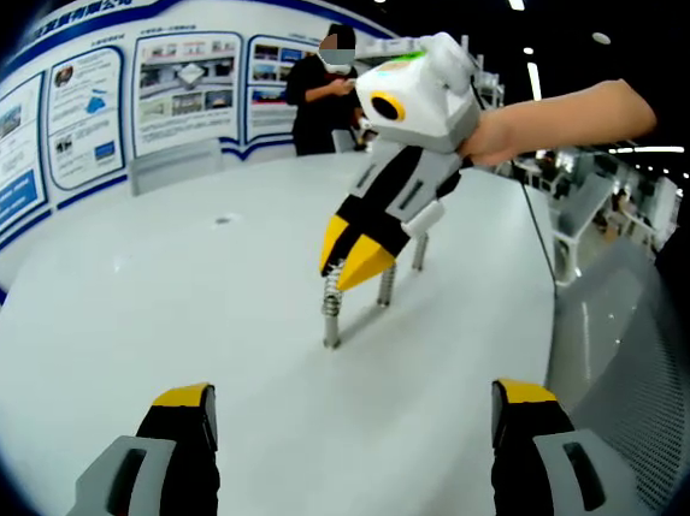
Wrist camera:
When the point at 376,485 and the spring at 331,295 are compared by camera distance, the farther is the spring at 331,295.
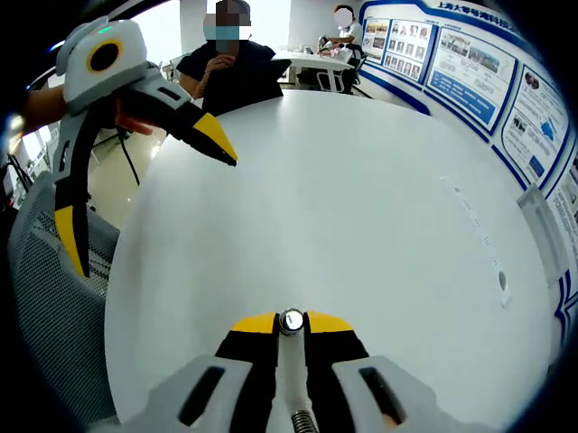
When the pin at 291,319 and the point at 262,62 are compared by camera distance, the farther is the point at 262,62.
